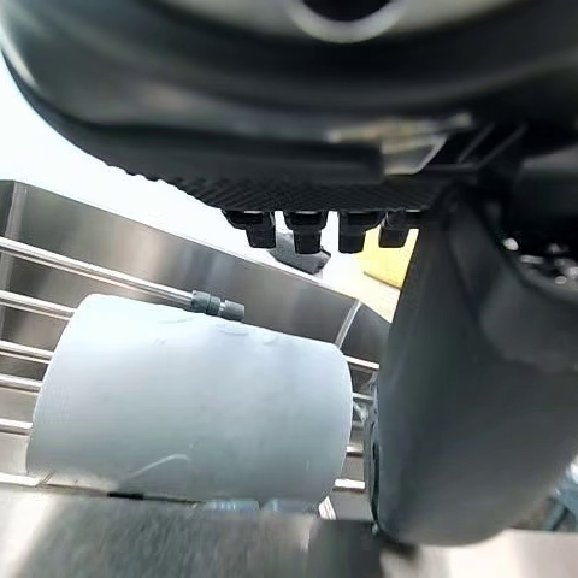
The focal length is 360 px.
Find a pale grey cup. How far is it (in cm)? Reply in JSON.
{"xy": [195, 403], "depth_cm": 14.3}
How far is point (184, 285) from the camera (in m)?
0.390
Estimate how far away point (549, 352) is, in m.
0.049
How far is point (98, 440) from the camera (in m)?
0.131
